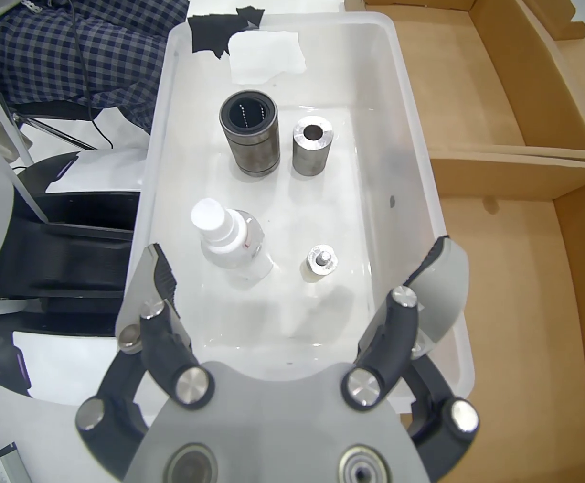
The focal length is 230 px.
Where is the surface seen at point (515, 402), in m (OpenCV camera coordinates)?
(0.210, 0.153, 0.204)

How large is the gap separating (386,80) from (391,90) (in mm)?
16

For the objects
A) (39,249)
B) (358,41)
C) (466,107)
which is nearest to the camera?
(358,41)

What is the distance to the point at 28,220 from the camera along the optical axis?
44.9 cm

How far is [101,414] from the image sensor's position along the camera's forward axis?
2.49 inches

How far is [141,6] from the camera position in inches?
16.03

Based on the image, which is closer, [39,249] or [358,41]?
[358,41]

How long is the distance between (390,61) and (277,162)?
138 millimetres

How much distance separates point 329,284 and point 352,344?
60 mm

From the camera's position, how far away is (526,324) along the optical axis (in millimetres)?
219

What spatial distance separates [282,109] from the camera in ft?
0.897

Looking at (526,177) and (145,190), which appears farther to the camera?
(526,177)

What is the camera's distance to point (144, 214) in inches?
5.68

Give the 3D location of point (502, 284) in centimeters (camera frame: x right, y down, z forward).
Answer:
(21.3, 4.5, 22.7)

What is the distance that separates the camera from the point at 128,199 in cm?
51.0

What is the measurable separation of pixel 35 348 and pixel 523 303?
0.776 m

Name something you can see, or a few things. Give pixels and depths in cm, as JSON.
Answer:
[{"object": "steel sleeve", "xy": [312, 146], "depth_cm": 20.5}, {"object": "black bearing", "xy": [251, 130], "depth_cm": 18.7}, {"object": "small stud", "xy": [318, 264], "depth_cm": 18.9}]

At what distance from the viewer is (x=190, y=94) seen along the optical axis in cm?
22.4
